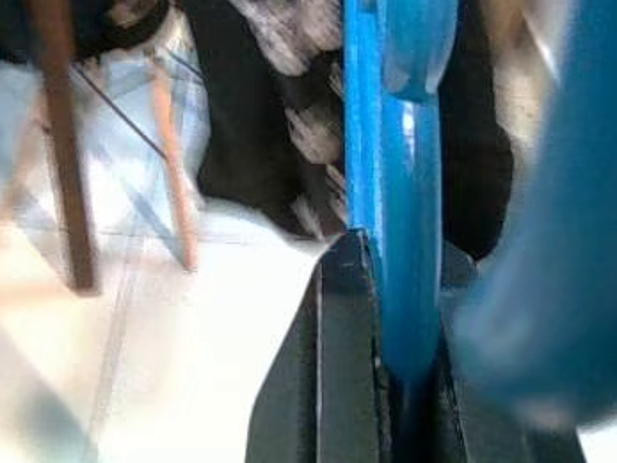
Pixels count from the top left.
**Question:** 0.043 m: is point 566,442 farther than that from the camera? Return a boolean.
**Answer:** true

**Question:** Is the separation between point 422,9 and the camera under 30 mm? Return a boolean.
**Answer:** false

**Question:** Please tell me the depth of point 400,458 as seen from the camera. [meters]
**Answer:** 0.079

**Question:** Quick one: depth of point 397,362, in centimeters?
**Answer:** 7.6

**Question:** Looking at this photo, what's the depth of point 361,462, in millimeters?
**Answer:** 69

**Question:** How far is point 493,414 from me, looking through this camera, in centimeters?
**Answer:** 7.2

